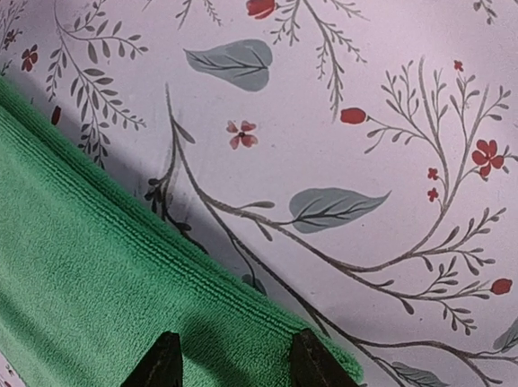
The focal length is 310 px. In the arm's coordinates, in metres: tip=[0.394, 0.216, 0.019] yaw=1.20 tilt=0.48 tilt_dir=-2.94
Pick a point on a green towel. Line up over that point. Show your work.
Green towel: at (64, 268)
Where the gripper would land: (237, 341)
Gap right in the picture: about -0.075 m
Gap up in the picture: about 0.018 m
Picture right, in the arm's axes = (cos(yaw), sin(yaw)) = (cos(1.20), sin(1.20)) = (0.362, 0.932)
Picture up, in the arm's axes = (-sin(yaw), cos(yaw)) = (-0.932, 0.362)
Move = gap right * picture right + gap up * picture up = -0.075 * (0.362, 0.932) + 0.018 * (-0.932, 0.362) = (-0.044, -0.063) m
Target = tip + move = (0.394, 0.216) + (-0.044, -0.063) = (0.350, 0.153) m
Length of the move = sqrt((-0.044)^2 + (-0.063)^2) = 0.077 m
Lined up before moving (within 0.02 m)? 0.077 >= 0.02, so no
